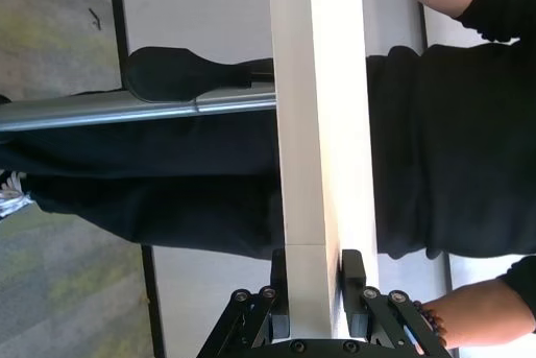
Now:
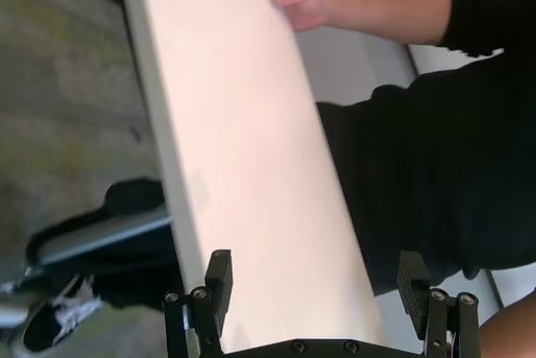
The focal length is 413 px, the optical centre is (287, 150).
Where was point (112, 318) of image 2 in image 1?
[42, 218]
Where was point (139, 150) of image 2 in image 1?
[97, 39]
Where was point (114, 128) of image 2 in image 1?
[70, 6]
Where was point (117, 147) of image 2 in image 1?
[71, 29]
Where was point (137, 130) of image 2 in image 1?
[97, 15]
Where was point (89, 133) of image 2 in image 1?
[38, 4]
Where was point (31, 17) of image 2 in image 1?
out of view
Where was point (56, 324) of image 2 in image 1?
out of view
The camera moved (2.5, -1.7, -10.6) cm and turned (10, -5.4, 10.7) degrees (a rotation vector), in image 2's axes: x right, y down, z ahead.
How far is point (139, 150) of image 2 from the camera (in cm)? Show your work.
Same point in image 1: (97, 39)
Lens distortion: small
Corrected for the turn = (97, 39) rotated by (-10, 5.4, -10.7) degrees = (136, 147)
Parallax in x = 136 - 139 = -3 px, too small to triangulate
Estimated depth ≈ 151.4 cm
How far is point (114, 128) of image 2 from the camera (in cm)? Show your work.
Same point in image 1: (70, 6)
Lens distortion: small
Corrected for the turn = (70, 6) rotated by (-10, 5.4, -10.7) degrees = (109, 122)
Parallax in y = 122 - 128 = -6 px, too small to triangulate
Estimated depth ≈ 142.8 cm
